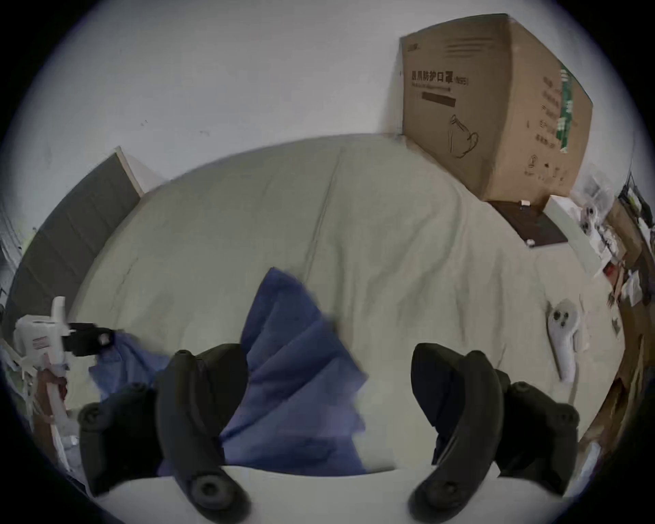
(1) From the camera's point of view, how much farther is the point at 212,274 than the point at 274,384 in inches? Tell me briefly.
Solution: The gap is 4.6in.
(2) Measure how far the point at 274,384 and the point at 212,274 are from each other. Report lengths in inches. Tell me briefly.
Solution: About 8.4in.
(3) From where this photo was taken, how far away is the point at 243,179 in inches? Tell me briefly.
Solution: Depth: 20.6in.
